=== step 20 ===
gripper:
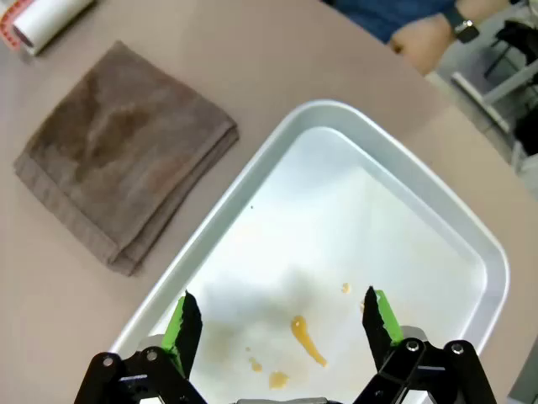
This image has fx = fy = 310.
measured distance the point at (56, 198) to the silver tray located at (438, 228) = 0.358m.
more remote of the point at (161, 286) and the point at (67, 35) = The point at (67, 35).
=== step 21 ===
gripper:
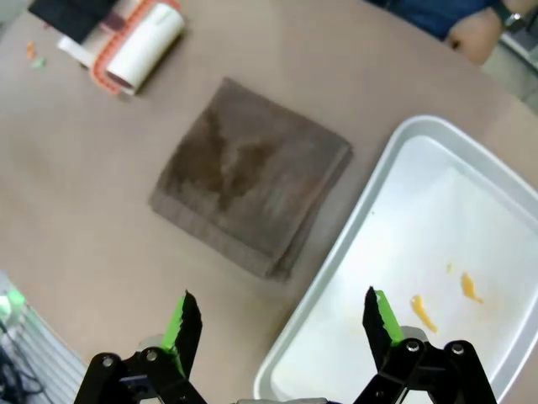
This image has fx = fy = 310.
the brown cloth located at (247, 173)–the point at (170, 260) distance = 0.133m.
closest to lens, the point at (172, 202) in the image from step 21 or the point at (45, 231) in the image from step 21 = The point at (172, 202) in the image from step 21.
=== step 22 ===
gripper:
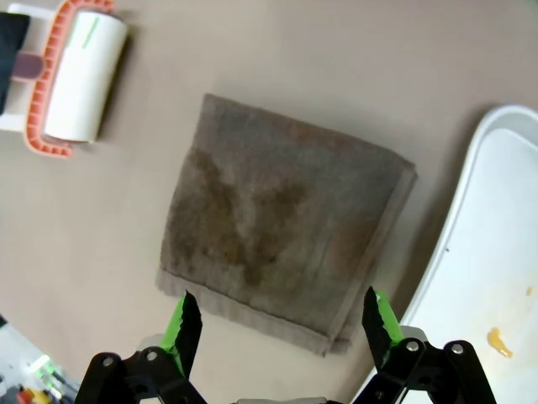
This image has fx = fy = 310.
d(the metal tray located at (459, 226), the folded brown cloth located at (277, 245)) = 0.134m.
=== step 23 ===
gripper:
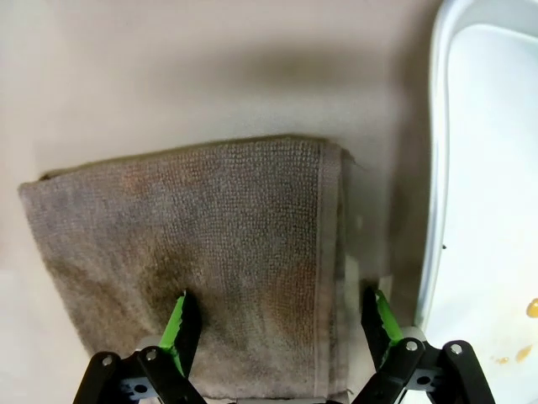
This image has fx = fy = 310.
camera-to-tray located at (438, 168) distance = 0.102m.
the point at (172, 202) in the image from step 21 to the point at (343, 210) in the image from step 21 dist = 0.188m.
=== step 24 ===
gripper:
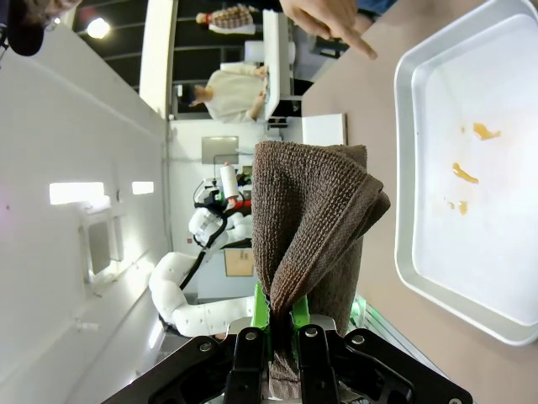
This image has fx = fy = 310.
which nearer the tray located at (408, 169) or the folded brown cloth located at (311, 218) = The folded brown cloth.
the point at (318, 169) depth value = 0.121m.
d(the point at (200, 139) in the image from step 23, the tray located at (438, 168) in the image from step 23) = 0.096m.
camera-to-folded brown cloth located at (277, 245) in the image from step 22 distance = 0.225m.
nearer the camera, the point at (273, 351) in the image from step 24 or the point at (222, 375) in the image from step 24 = The point at (222, 375) in the image from step 24.
